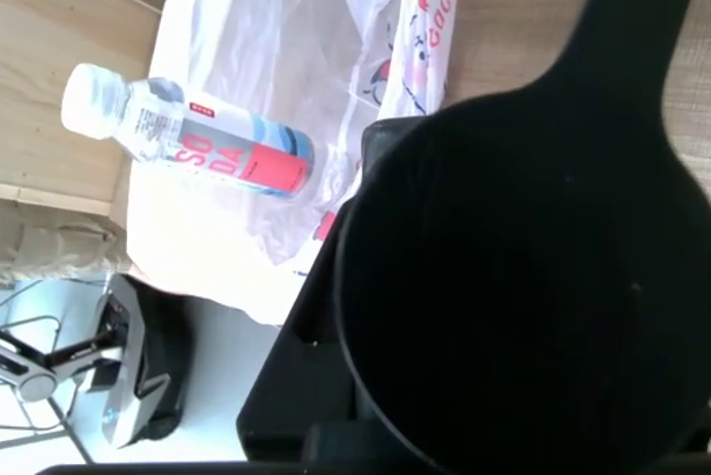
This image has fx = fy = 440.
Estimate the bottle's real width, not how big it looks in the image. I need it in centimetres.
5.0 cm
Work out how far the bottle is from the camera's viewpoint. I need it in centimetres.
27.4 cm
